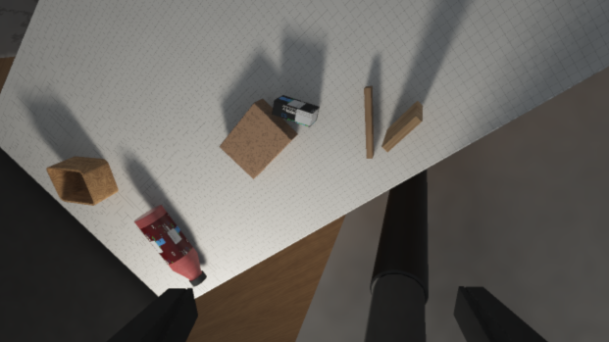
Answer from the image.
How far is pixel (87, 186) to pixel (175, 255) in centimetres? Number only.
18.3

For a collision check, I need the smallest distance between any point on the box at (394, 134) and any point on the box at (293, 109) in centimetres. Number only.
9.2

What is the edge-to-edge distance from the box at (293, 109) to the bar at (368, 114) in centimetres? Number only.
6.1

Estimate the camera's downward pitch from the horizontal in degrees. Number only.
58

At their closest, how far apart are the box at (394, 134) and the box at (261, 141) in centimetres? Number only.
12.2

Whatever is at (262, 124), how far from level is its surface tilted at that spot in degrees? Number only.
0

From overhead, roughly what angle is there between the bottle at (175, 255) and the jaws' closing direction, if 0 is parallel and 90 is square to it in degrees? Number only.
62

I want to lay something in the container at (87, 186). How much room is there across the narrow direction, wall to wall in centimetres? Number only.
6.1

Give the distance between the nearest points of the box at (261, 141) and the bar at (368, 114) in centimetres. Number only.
9.6

